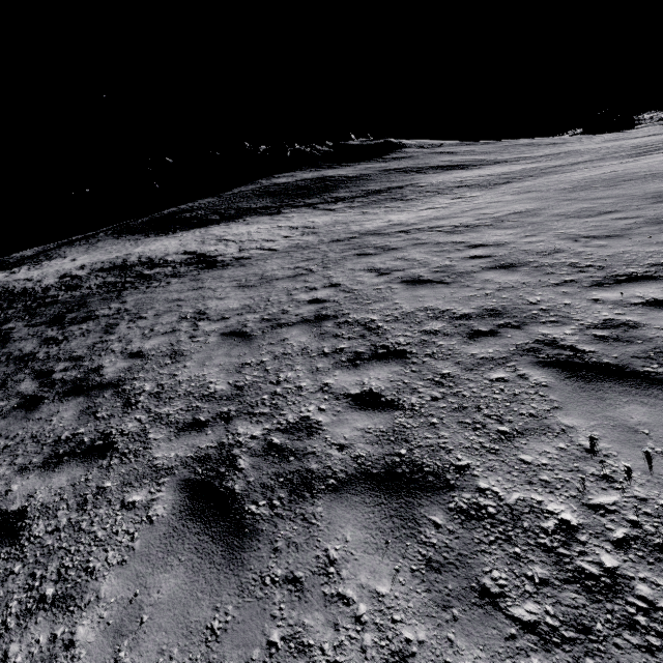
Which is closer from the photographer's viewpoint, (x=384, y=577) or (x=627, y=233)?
(x=384, y=577)

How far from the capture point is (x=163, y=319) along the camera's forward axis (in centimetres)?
932

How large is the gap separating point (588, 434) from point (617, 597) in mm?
1250

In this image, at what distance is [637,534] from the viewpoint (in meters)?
2.11

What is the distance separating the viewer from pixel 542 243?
26.1ft

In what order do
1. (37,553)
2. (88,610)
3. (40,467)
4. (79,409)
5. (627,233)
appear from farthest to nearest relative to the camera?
(627,233) → (79,409) → (40,467) → (37,553) → (88,610)

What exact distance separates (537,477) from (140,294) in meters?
14.3

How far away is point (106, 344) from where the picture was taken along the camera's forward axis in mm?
8531

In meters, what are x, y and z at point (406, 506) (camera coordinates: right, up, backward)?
(0.60, -1.39, -2.64)

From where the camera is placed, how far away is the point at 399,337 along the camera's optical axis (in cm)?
518

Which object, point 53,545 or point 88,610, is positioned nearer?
point 88,610

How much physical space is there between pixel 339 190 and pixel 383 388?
1489 inches

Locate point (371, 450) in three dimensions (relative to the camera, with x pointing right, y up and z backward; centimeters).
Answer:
(39, -116, -324)

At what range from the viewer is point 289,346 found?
19.0ft

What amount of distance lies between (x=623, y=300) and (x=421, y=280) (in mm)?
3518

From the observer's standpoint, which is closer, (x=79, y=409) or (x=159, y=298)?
(x=79, y=409)

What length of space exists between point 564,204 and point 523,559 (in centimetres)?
1339

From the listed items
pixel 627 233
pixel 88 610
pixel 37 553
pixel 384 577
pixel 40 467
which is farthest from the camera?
pixel 627 233

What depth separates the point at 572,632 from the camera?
178 centimetres

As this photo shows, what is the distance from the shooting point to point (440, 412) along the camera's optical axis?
11.4 feet

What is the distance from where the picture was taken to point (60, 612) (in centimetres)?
254

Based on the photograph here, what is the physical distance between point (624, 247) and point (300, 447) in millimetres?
7478

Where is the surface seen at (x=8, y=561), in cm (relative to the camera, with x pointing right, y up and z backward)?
(-302, -216, -311)
